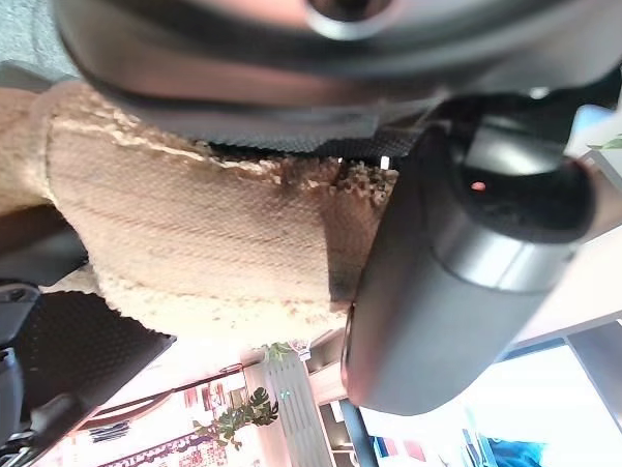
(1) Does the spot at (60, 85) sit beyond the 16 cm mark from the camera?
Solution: no
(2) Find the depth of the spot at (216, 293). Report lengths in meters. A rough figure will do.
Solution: 0.09 m
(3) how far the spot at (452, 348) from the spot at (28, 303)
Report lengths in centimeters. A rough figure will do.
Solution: 14 cm
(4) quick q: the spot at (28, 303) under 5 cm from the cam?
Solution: no
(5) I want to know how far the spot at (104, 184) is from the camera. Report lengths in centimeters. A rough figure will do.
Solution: 9 cm
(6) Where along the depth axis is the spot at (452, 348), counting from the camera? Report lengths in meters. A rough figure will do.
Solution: 0.07 m
